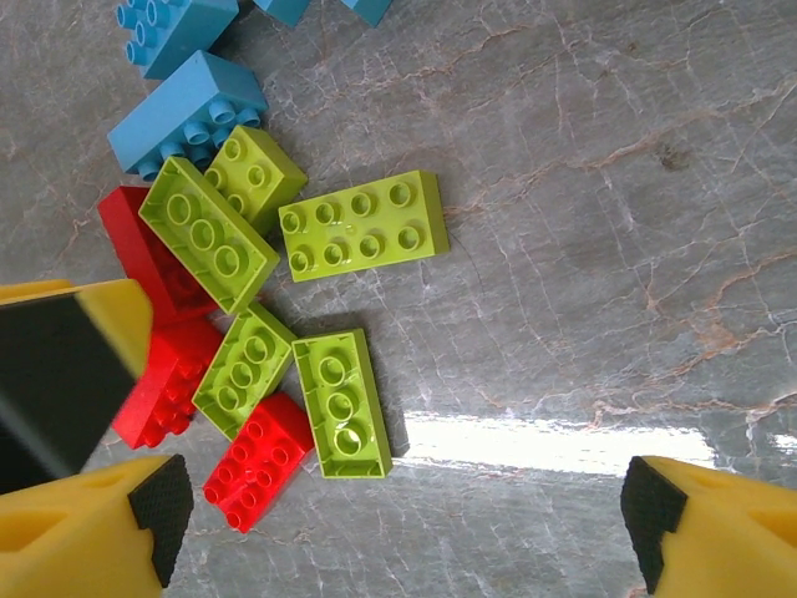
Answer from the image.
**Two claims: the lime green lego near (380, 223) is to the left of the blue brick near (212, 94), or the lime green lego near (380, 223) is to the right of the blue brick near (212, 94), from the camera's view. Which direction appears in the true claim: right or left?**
Right.

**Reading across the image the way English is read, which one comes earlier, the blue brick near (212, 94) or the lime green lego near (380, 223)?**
The blue brick.

